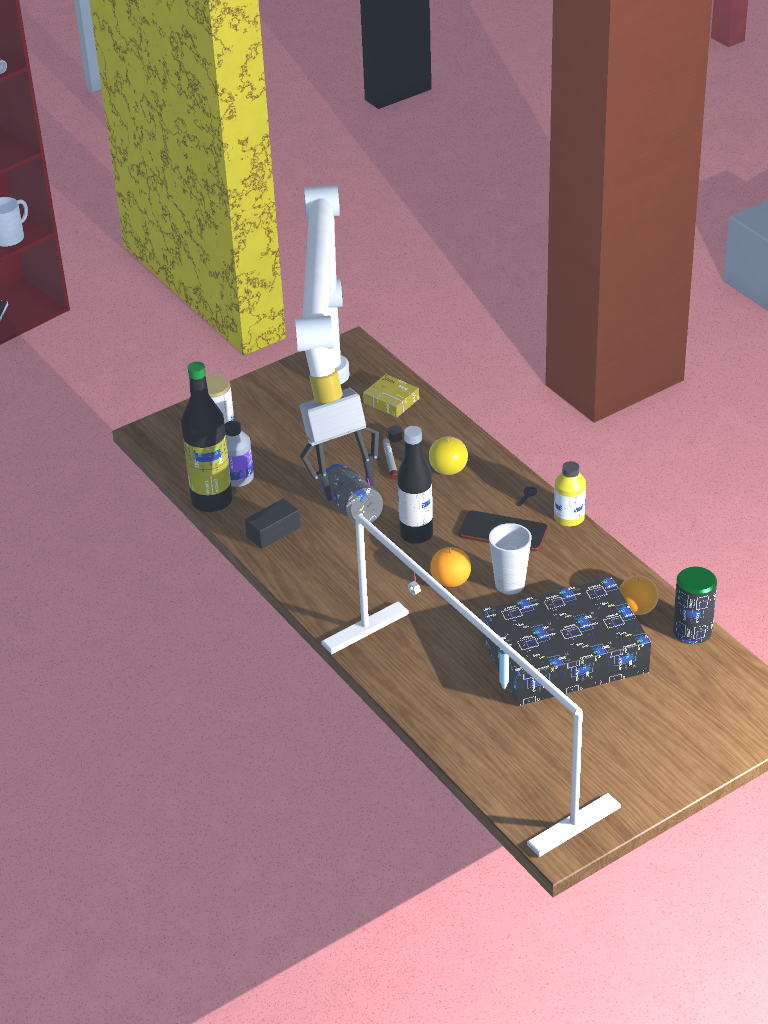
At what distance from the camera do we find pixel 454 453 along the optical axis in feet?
12.25

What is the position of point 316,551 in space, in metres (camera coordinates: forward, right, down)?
(3.628, -0.120, 0.070)

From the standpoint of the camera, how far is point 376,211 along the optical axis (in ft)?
18.90

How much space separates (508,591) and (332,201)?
76.1cm

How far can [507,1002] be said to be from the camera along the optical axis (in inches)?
146.05

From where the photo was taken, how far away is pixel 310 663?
4.39 metres

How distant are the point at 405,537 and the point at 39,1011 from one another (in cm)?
109.9

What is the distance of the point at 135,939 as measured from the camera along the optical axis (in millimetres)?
3848

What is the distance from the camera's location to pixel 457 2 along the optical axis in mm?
6718

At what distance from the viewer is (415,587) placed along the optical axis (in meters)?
3.22

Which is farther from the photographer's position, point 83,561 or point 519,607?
point 83,561

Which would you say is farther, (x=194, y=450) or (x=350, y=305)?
(x=350, y=305)

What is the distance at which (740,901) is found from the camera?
152.17 inches

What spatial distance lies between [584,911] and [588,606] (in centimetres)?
76.1

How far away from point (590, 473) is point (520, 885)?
125.5 cm

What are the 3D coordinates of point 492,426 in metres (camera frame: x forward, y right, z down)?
(4.997, 0.266, -0.209)

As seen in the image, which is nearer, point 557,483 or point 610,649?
point 610,649
